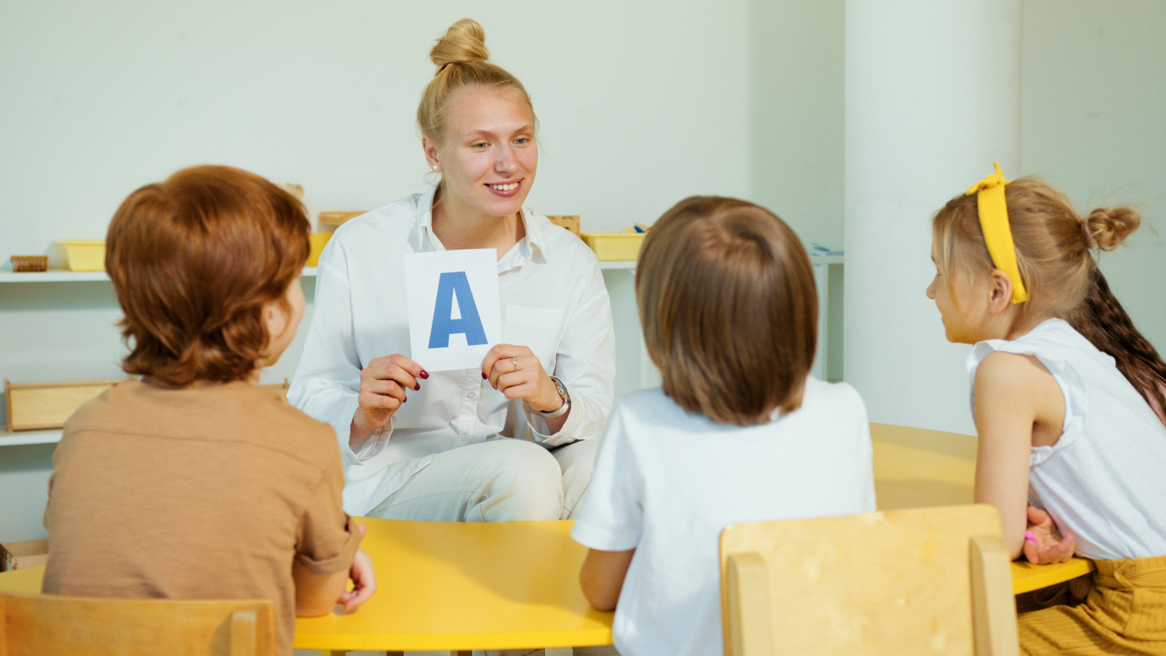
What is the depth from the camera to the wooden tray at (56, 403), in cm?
285.4
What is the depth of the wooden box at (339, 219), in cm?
316.2
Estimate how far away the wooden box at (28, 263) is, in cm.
284.6
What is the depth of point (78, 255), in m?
2.842
